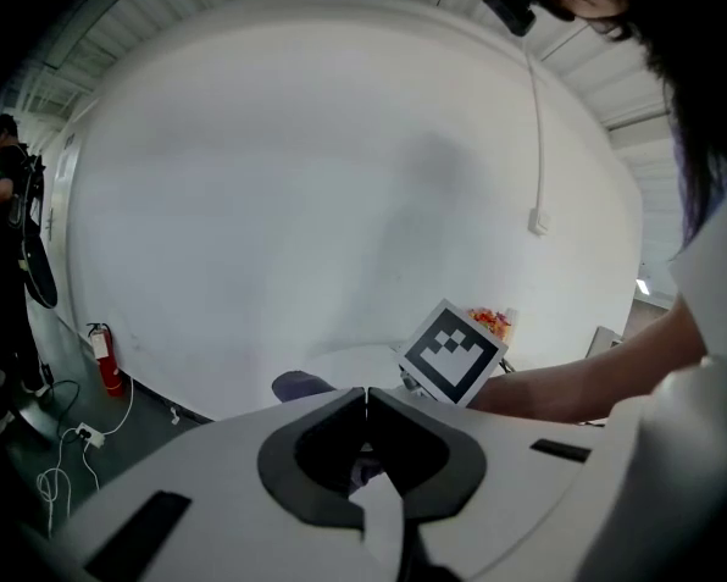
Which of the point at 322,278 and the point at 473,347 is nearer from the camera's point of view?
the point at 473,347

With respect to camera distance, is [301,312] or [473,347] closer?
[473,347]

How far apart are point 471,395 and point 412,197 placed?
569 millimetres

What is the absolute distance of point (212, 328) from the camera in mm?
583

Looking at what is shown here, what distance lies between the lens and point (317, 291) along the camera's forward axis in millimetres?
578

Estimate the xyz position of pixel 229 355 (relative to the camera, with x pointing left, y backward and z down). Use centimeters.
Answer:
(52.3, -60.6, 25.0)

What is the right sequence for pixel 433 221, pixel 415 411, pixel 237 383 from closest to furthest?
pixel 415 411 → pixel 433 221 → pixel 237 383

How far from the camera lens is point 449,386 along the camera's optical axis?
4.59 inches

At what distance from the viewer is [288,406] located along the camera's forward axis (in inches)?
3.12

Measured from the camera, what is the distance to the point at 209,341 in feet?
1.939

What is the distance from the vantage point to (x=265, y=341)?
60.1cm

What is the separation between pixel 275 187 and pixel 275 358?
1.919ft

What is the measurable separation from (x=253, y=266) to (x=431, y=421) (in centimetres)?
63.8

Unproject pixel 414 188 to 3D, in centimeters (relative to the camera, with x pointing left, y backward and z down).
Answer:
(-15.8, -53.0, -32.3)

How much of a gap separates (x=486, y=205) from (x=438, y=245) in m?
0.242

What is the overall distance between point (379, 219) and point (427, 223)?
6.04 inches

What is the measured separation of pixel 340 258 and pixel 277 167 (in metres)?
0.360

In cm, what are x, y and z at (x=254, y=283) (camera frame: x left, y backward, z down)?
(36.3, -56.2, -2.6)

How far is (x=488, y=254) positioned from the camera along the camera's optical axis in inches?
22.92

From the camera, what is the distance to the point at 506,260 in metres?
0.590

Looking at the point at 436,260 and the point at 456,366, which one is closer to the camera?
the point at 456,366

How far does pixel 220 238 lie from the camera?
52.5 centimetres

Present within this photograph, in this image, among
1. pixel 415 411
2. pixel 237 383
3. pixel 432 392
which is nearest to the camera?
pixel 415 411
